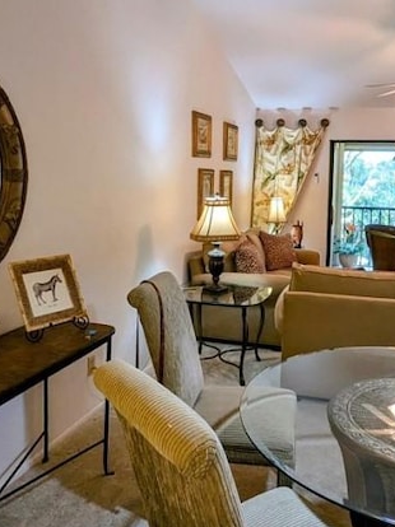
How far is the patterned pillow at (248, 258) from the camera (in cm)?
459.8
